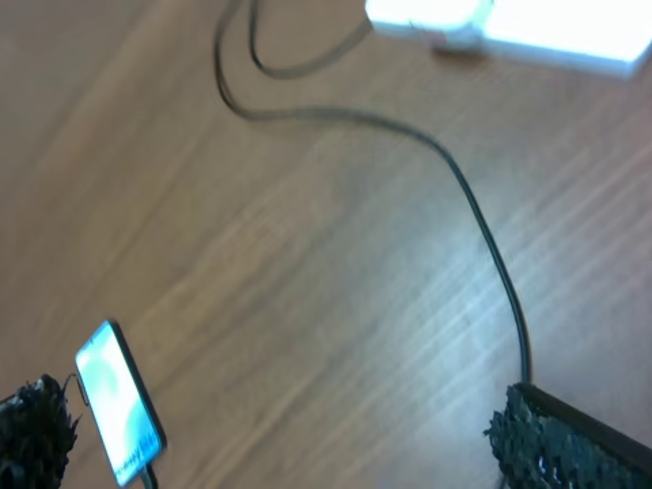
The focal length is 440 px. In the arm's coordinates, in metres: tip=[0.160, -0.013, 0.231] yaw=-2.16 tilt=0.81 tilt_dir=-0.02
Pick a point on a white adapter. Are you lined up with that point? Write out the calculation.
White adapter: pixel (587, 34)
Spot straight below the gripper: (472, 365)
Gap right in the image ≈ 0.093 m
Gap up in the image ≈ 0.213 m
Image right, in the arm's axes = (cos(yaw), sin(yaw)) = (cos(-2.16), sin(-2.16)) = (-0.556, -0.831)
Image up, in the arm's axes = (-sin(yaw), cos(yaw)) = (0.831, -0.556)
Move = gap right × image right + gap up × image up = 0.093 × (-0.556, -0.831) + 0.213 × (0.831, -0.556) = (0.125, -0.196) m
Goal = tip + move = (0.160, -0.013) + (0.125, -0.196) = (0.285, -0.209) m
Distance to move = √(0.125² + (-0.196)²) = 0.232 m
Lined up (within 0.02 m)? 0.232 ≥ 0.02, so no
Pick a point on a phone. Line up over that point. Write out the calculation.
Phone: pixel (125, 416)
Spot straight below the gripper: (472, 365)
Gap right in the image ≈ -0.340 m
Gap up in the image ≈ -0.058 m
Image right, in the arm's axes = (cos(yaw), sin(yaw)) = (cos(-2.16), sin(-2.16)) = (-0.556, -0.831)
Image up, in the arm's axes = (-sin(yaw), cos(yaw)) = (0.831, -0.556)
Move = gap right × image right + gap up × image up = -0.340 × (-0.556, -0.831) + (-0.058) × (0.831, -0.556) = (0.141, 0.315) m
Goal = tip + move = (0.160, -0.013) + (0.141, 0.315) = (0.301, 0.302) m
Distance to move = √(0.141² + 0.315²) = 0.345 m
Already lined up (within 0.02 m)? 0.345 ≥ 0.02, so no
